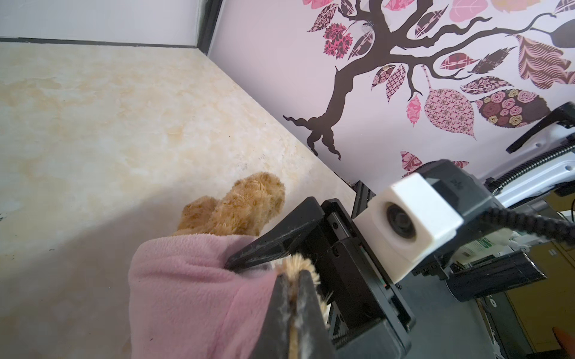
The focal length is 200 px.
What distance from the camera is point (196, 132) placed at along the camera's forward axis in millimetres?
446

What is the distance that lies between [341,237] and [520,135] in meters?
0.647

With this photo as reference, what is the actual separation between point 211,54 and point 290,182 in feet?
1.902

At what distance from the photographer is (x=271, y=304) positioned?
74 millimetres

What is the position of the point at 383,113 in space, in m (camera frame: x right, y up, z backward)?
(0.280, 0.161, -0.607)

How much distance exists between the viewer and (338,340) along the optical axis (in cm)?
12.6

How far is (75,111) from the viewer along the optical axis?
12.96 inches

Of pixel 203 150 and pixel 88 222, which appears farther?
pixel 203 150

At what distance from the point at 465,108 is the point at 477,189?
1.932 feet

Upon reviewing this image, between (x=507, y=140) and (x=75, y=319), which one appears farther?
(x=507, y=140)

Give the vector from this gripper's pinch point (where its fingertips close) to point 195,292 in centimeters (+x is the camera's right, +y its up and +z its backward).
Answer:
(-5.4, -1.5, -2.2)

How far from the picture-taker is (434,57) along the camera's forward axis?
50.9cm

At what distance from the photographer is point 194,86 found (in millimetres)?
542

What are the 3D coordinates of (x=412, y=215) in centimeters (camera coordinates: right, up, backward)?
(6.3, -2.2, -10.3)

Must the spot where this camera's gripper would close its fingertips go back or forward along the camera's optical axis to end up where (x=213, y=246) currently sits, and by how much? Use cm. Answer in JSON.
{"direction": "forward", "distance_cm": 4.0}

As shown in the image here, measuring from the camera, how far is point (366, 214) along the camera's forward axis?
15.9 centimetres

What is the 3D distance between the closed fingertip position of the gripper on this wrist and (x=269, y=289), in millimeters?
23

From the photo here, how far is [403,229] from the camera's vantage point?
113 mm

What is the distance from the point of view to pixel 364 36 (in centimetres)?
54.8

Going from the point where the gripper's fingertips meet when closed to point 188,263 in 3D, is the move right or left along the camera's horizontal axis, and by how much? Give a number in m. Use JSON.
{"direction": "left", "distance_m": 0.064}

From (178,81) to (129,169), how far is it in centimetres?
29.6

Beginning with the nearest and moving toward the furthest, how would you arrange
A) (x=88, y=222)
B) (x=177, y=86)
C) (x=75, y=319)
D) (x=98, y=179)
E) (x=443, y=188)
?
1. (x=443, y=188)
2. (x=75, y=319)
3. (x=88, y=222)
4. (x=98, y=179)
5. (x=177, y=86)

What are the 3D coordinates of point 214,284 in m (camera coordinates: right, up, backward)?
(-0.045, -0.063, -0.119)

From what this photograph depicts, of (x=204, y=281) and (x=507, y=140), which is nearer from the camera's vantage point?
(x=204, y=281)

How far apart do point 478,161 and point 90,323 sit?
832 millimetres

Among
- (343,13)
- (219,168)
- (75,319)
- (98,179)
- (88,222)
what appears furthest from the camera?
(343,13)

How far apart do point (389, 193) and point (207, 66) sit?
705 mm
